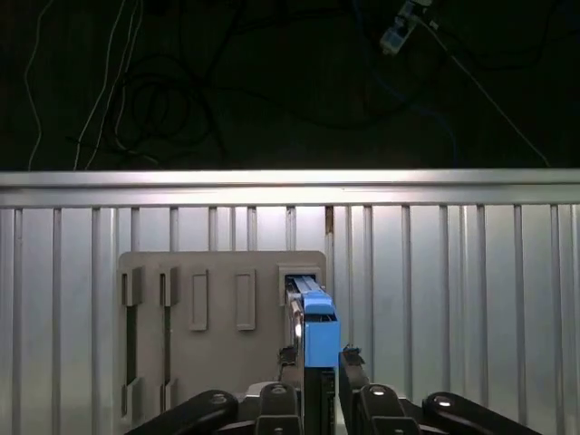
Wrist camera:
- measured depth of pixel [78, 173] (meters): 0.361
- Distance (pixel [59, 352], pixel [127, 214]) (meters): 0.155
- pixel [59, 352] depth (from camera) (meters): 0.358
